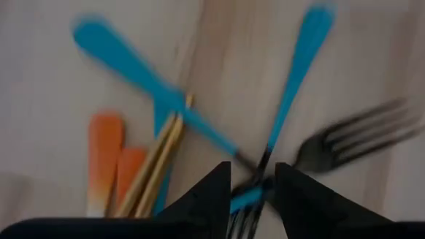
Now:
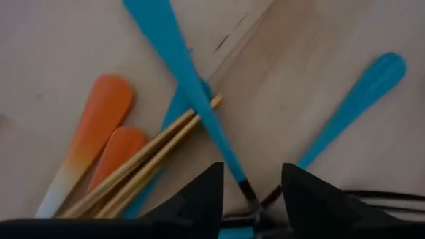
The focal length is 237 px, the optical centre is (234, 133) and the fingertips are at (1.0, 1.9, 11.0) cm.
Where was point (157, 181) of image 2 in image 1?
[169, 179]
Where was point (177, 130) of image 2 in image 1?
[168, 134]
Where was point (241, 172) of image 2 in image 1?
[231, 147]
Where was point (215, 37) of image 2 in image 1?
[170, 50]
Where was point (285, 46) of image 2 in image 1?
[227, 35]
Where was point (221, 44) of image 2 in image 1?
[177, 53]
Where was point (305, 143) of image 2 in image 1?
[273, 106]
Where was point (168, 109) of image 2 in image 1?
[154, 121]
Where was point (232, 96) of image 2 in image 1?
[201, 90]
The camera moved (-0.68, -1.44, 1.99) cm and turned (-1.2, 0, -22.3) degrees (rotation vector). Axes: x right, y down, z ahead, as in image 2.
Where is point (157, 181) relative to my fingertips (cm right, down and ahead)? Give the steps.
Match in image 1: (169, 179)
Lens distortion: small
Corrected for the turn = (169, 179) rotated by (1.2, 0, 22.3) degrees = (158, 146)
Shift in y = 146 - 181 = -35 px
Pixels from centre = 146 - 133 = 13 px
Depth = (focal length * move down - pixels from centre * move ahead) / shift = (237 * (-1.44) - 13 * 1.99) / (-35) = (-341.28 - 25.87) / (-35) = -367.15 / (-35) = 10.5 cm
Right of the camera = (x - centre x) * depth / focal length = (157 - 234) * 10.5 / 237 = -3.4 cm
Down from the camera = (y - centre y) * depth / focal length = (181 - 133) * 10.5 / 237 = 2.1 cm
From the fingertips = (right, down, depth) - fingertips = (-3.4, 2.1, 10.5) - (1.0, 1.9, 11.0) = (-4.4, 0.2, -0.5) cm
Is that point where the fingertips would close? maybe
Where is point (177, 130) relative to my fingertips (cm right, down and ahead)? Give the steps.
Match in image 1: (168, 134)
Lens distortion: small
Corrected for the turn = (168, 134) rotated by (1.2, 0, 22.3) degrees = (173, 104)
Shift in y = 104 - 130 = -26 px
Pixels from centre = 104 - 133 = -29 px
Depth = (focal length * move down - pixels from centre * move ahead) / shift = (237 * (-1.44) - (-29) * 1.99) / (-26) = (-341.28 - (-57.71)) / (-26) = -283.57 / (-26) = 10.9 cm
Right of the camera = (x - centre x) * depth / focal length = (177 - 234) * 10.9 / 237 = -2.6 cm
Down from the camera = (y - centre y) * depth / focal length = (130 - 133) * 10.9 / 237 = -0.1 cm
From the fingertips = (right, down, depth) - fingertips = (-2.6, -0.1, 10.9) - (1.0, 1.9, 11.0) = (-3.6, -2.0, -0.1) cm
Is that point where the fingertips would close? no
